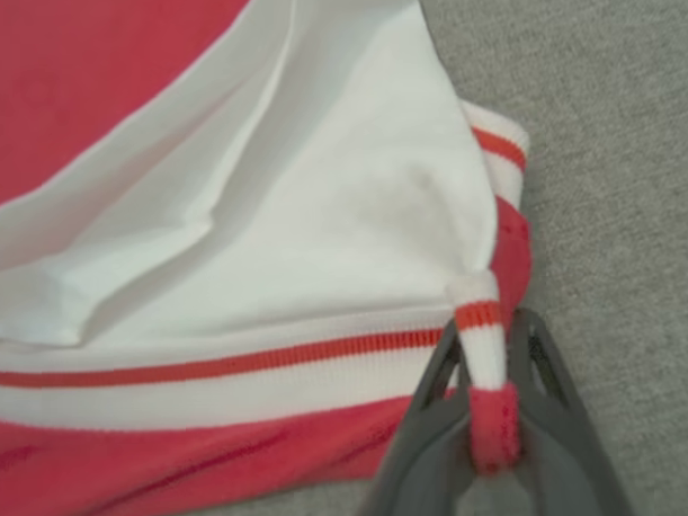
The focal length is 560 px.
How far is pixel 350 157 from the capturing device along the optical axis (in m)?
0.123

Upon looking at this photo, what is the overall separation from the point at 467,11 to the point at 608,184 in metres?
0.061

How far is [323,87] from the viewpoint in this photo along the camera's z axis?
0.134 metres

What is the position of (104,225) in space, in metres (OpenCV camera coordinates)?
(-0.054, -0.007, 0.144)

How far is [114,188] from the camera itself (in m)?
0.145

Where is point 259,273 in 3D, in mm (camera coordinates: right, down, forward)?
(-17, 3, 123)

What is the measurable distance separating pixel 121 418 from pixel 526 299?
9.2cm

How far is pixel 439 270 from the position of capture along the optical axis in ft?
0.345

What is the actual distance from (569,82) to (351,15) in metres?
0.054

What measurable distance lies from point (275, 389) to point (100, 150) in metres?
0.073

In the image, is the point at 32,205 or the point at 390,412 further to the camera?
the point at 32,205

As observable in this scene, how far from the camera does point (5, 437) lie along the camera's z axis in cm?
14.4

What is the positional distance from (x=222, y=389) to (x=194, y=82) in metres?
0.073

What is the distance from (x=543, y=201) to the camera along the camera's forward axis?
0.112 m

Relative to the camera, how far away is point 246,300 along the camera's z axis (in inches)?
4.78

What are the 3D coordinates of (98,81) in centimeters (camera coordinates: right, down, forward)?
(-6.7, -4.9, 17.5)

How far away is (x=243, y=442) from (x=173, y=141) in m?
0.072

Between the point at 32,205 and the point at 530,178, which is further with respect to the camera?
the point at 32,205

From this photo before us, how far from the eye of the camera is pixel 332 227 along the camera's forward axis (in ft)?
0.390

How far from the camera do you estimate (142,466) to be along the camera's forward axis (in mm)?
127

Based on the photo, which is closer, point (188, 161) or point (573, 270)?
point (573, 270)
